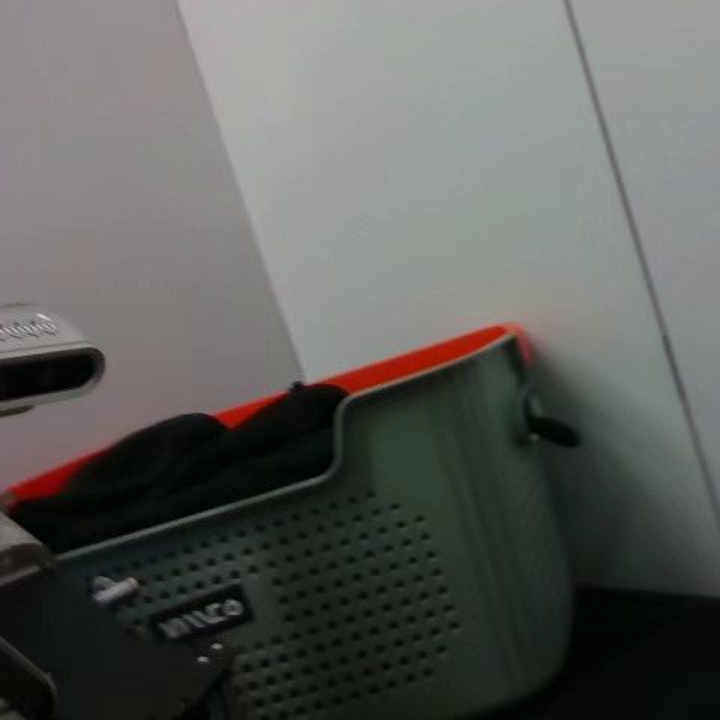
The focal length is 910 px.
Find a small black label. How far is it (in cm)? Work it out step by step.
Location: (218, 611)
Opposite edges: (154, 634), (248, 601)
Size in the image = √((248 − 154)² + (634 − 601)²) = 100 px
Physical size ≈ 5.4 cm
Distance = focal length × physical size ÷ size in the image = 910 × 5.4 ÷ 100 = 49.1 cm
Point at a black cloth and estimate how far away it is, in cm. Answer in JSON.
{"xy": [185, 465], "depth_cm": 49.6}
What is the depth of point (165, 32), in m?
0.838
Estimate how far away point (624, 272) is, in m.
0.553
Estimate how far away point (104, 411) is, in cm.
75.2
